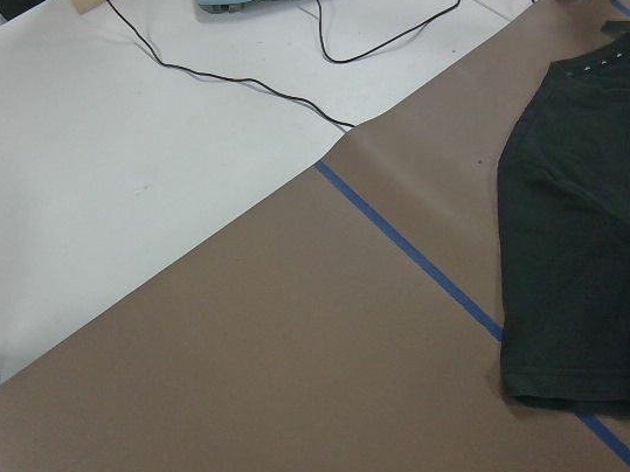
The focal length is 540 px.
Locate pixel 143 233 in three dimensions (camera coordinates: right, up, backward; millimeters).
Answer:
(-214, 4, -681)

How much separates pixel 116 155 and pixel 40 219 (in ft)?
0.42

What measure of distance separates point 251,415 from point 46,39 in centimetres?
76.9

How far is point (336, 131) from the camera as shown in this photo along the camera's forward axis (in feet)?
2.38

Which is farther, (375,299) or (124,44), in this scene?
(124,44)

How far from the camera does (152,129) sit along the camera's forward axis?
0.77 meters

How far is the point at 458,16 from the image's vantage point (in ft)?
2.65

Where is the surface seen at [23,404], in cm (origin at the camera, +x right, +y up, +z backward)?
(-25.6, -14.9, -47.9)

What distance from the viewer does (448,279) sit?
48.5 cm

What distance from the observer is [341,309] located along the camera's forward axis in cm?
48.4

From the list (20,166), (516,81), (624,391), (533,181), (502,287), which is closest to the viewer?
(624,391)

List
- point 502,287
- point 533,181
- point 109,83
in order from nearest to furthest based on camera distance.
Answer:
point 502,287, point 533,181, point 109,83

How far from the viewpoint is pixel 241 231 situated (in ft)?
1.77

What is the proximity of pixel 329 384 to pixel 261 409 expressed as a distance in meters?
0.06

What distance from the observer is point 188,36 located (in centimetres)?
86.5

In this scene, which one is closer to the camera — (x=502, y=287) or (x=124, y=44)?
(x=502, y=287)

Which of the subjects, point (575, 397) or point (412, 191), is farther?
point (412, 191)

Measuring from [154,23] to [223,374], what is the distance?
655 millimetres

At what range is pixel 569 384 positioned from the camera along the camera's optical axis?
0.42 metres

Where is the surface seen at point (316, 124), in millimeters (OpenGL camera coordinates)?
(2, 151, -737)

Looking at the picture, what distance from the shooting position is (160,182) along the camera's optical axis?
719mm

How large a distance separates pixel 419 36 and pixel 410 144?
12.13 inches

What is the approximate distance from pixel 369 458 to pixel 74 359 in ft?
0.91
